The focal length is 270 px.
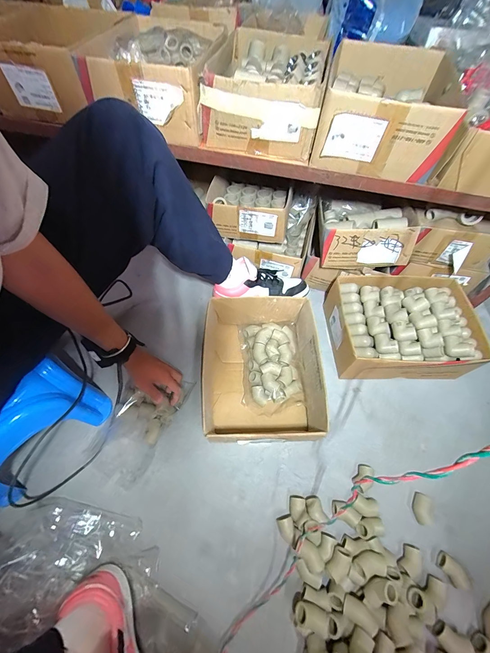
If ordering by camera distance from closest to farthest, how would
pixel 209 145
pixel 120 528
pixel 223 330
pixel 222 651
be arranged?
pixel 222 651
pixel 120 528
pixel 209 145
pixel 223 330

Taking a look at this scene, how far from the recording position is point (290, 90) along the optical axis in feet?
1.50

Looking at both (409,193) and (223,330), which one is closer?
(409,193)

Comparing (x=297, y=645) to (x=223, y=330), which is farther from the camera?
(x=223, y=330)

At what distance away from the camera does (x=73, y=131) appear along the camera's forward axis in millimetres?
394

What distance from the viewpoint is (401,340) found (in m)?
0.57

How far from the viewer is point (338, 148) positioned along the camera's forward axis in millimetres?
499

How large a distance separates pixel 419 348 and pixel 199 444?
1.659 feet

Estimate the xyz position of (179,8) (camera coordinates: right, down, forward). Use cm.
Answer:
(-15.7, -76.6, 66.0)

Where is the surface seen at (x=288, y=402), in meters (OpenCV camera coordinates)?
(0.097, 0.171, 0.613)

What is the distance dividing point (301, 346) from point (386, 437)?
0.891 feet

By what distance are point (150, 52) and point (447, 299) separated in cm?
85.0

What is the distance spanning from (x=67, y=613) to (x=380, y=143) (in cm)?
85.9

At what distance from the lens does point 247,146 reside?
0.54m

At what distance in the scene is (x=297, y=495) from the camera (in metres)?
0.53

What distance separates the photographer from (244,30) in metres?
0.60

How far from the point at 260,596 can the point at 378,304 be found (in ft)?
1.93

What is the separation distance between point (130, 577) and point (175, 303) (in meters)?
0.58

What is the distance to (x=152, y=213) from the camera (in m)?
0.47

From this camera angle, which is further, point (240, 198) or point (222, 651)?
point (240, 198)

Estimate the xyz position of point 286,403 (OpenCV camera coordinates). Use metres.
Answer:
(0.093, 0.172, 0.614)

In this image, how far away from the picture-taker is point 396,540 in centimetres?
49.7

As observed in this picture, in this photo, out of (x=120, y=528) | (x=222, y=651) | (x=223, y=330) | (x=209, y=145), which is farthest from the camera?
(x=223, y=330)
